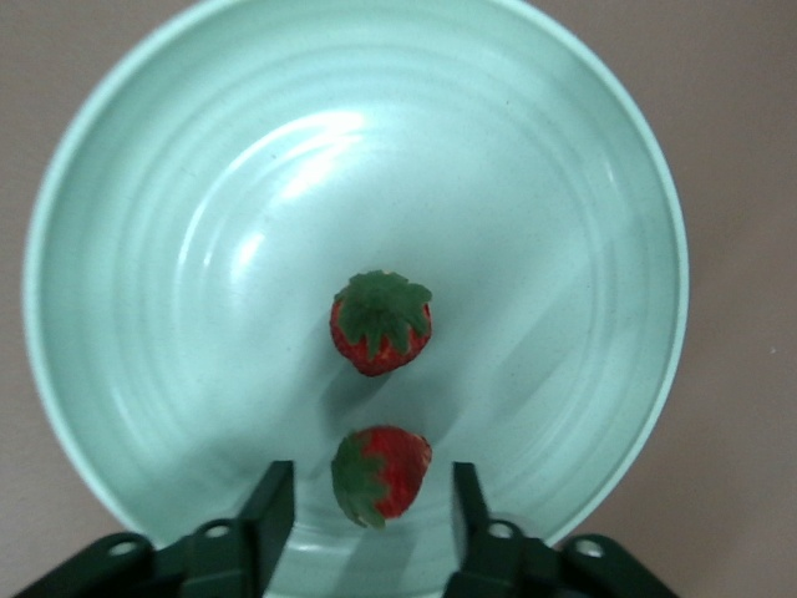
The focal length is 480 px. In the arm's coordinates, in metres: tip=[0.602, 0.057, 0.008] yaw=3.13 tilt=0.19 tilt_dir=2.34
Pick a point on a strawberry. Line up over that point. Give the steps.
Strawberry: pixel (380, 464)
Where the gripper would land: (372, 486)
Error right in the picture ≈ 0.002 m
Error up in the picture ≈ 0.015 m
Picture right, in the arm's axes = (cos(yaw), sin(yaw)) = (cos(3.13), sin(3.13)) = (-1.000, 0.012)
Picture up, in the arm's axes = (-sin(yaw), cos(yaw)) = (-0.012, -1.000)
Move = error right × picture right + error up × picture up = 0.002 × (-1.000, 0.012) + 0.015 × (-0.012, -1.000) = (-0.002, -0.015) m
Goal = tip + move = (0.602, 0.057) + (-0.002, -0.015) = (0.600, 0.042) m
Distance to move = √((-0.002)² + (-0.015)²) = 0.015 m
Already lined up (within 0.02 m)? 0.015 < 0.02, so yes
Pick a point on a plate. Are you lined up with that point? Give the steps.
Plate: pixel (280, 148)
Where the gripper would land: (372, 486)
Error right in the picture ≈ -0.023 m
Error up in the picture ≈ 0.112 m
Picture right, in the arm's axes = (cos(yaw), sin(yaw)) = (cos(3.13), sin(3.13)) = (-1.000, 0.012)
Picture up, in the arm's axes = (-sin(yaw), cos(yaw)) = (-0.012, -1.000)
Move = error right × picture right + error up × picture up = -0.023 × (-1.000, 0.012) + 0.112 × (-0.012, -1.000) = (0.022, -0.112) m
Goal = tip + move = (0.602, 0.057) + (0.022, -0.112) = (0.624, -0.055) m
Distance to move = √(0.022² + (-0.112)²) = 0.114 m
Lined up (within 0.02 m)? 0.114 ≥ 0.02, so no
